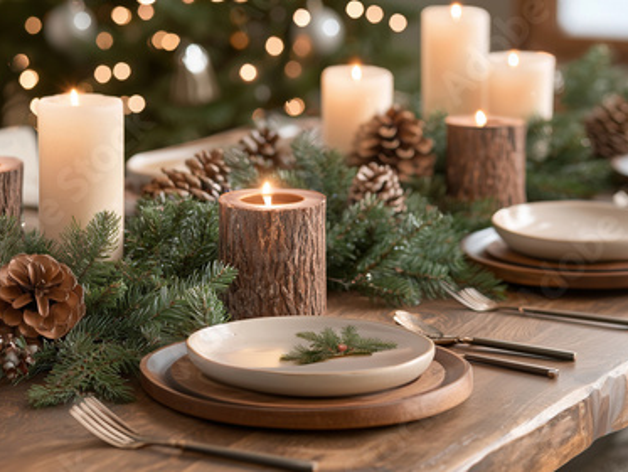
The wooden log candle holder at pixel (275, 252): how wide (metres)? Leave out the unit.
0.10
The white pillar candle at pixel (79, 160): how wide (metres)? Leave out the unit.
0.08
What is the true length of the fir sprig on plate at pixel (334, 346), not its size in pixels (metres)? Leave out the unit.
0.10
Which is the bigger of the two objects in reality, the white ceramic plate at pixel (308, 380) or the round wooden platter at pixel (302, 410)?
round wooden platter
